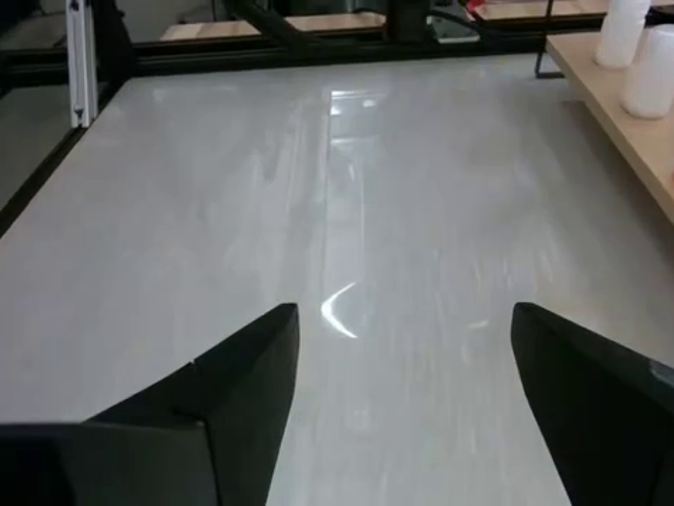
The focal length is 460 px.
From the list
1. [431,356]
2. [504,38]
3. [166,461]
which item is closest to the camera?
[166,461]

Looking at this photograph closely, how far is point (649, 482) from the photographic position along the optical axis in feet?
0.21

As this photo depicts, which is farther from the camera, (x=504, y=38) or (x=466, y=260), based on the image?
(x=504, y=38)

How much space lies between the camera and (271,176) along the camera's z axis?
41.4 cm

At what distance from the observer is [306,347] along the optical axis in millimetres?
285

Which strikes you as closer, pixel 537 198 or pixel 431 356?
pixel 431 356

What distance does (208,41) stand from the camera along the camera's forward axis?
24.05 inches

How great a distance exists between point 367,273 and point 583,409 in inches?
9.58

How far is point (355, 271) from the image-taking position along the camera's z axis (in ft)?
1.06

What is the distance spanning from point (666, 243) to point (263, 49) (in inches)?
19.36

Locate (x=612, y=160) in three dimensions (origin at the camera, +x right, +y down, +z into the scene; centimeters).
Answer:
(23.8, -7.9, 37.5)

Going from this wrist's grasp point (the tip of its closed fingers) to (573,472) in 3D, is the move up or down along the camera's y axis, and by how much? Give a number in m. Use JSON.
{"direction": "down", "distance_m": 0.025}

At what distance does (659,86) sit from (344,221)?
0.26m

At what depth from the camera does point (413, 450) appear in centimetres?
23.2

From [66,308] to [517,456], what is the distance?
30.3cm

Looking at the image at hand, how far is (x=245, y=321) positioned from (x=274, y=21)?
41.0 centimetres

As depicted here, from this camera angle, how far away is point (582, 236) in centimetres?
32.0

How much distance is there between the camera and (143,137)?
19.15 inches

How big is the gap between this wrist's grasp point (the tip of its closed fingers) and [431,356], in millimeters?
170

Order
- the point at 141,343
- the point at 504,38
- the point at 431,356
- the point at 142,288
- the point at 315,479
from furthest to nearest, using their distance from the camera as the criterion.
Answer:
the point at 504,38 → the point at 142,288 → the point at 141,343 → the point at 431,356 → the point at 315,479

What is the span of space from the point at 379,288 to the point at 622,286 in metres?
0.16

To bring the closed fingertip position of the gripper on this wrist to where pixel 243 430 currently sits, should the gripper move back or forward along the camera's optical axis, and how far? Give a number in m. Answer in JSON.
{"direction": "back", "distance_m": 0.034}

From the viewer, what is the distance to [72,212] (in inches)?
16.04

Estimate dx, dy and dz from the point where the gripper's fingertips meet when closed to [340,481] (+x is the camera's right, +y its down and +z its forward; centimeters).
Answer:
(-1.7, 9.5, 11.9)

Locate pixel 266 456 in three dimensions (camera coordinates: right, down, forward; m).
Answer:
(-0.013, 0.037, 0.085)

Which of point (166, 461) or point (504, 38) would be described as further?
point (504, 38)

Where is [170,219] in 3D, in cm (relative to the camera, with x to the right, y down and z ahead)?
(-13.5, -2.7, 38.7)
